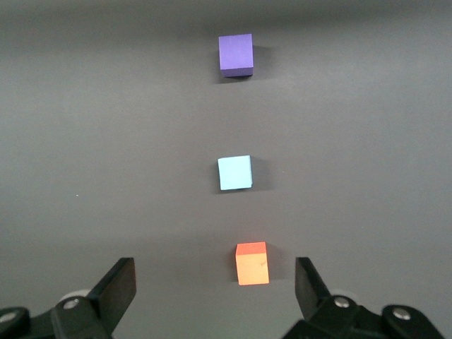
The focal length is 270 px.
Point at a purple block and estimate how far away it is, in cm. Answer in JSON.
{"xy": [236, 47], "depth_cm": 50.2}
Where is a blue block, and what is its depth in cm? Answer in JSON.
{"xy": [236, 176], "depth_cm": 52.7}
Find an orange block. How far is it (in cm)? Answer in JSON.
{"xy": [250, 254], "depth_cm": 54.2}
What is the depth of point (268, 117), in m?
0.56
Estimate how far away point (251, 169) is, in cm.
57.9
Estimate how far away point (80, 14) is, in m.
0.58
